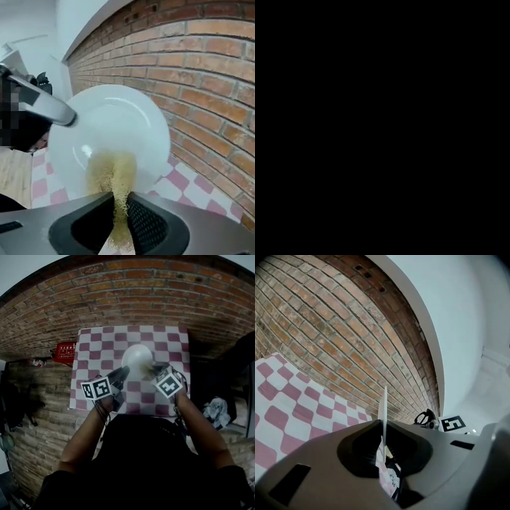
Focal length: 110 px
[request] Please tell me the depth of the plate located at (114, 125) as seen from the camera. (Unit: centimeters) Number only.
[reply] 13.5
[request] Tell me whether the spot at pixel (154, 173) is closer to the camera than the spot at pixel (212, 106). Return a boolean.
[reply] True
[request] Looking at this photo, is the spot at pixel (193, 194) or the spot at pixel (175, 173) farther from where the picture was taken?
[reply] spot at pixel (175, 173)
[request] how about the spot at pixel (124, 146), is it farther than 7 cm from the camera
Return a boolean.
[reply] True
[request] Roughly how far is the plate located at (114, 125) from the spot at pixel (170, 124) in the actual scene in centimeters? Number only.
[reply] 38.3
[request] Tell me the distance from the camera to the spot at pixel (170, 124). (Unit: centimeters) Number only.
[reply] 46.0
